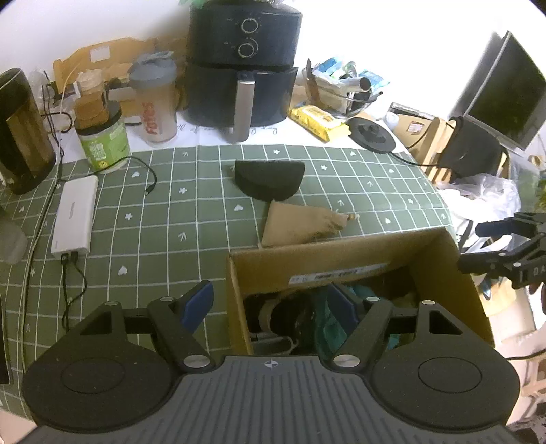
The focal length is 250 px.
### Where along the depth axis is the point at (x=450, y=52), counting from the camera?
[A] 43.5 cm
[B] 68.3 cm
B

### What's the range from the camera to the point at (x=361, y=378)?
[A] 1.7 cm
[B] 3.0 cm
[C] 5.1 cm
C

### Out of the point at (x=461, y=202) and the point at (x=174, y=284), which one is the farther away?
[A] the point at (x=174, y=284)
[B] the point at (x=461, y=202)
B

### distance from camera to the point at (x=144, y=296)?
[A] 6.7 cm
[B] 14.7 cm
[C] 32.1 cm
C

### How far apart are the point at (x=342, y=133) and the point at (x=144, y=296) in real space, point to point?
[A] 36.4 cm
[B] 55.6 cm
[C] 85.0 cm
B

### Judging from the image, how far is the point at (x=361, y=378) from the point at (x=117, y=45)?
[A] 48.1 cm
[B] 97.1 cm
B

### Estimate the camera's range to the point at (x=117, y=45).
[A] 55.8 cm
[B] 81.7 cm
A

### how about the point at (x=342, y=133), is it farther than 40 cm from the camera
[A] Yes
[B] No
A

